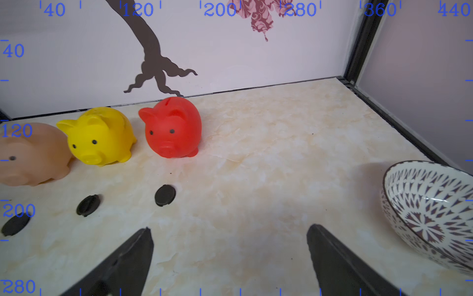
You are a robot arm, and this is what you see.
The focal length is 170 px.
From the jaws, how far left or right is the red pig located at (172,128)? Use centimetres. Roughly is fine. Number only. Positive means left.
10
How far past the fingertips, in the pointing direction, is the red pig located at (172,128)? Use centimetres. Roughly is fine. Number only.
20
